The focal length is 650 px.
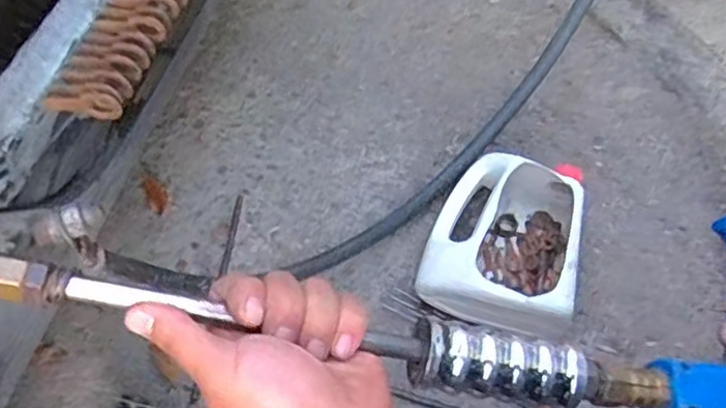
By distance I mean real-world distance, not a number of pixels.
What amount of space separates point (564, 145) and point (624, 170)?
0.292ft

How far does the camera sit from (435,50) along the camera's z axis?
1.093 m

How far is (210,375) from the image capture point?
0.326 m

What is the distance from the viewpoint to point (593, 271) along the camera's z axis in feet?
2.738

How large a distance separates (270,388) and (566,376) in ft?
0.617

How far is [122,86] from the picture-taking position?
41.6 cm

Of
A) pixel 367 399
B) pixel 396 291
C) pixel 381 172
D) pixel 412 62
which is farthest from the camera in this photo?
pixel 412 62

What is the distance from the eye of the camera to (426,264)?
2.529ft

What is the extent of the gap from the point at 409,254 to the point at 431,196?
0.085m

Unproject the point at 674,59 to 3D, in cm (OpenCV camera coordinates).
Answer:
(50.0, -23.1, 104.7)

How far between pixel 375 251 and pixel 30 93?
52.0 centimetres

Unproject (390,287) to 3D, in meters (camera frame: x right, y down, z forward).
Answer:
(0.034, 0.105, 0.821)

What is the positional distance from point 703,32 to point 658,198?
0.362 metres

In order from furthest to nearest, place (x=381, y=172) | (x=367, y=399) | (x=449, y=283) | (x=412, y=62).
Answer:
(x=412, y=62) → (x=381, y=172) → (x=449, y=283) → (x=367, y=399)

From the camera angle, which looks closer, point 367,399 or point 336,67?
point 367,399

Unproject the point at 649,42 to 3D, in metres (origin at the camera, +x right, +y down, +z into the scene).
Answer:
(0.467, -0.262, 1.063)

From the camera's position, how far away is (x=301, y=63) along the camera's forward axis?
3.556 feet

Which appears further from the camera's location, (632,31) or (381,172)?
(632,31)

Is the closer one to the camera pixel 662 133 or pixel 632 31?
pixel 662 133

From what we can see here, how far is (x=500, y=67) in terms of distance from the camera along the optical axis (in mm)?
1068

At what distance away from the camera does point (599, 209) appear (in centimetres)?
87.9

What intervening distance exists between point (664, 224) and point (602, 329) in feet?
0.615

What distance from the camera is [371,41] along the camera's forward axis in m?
1.104
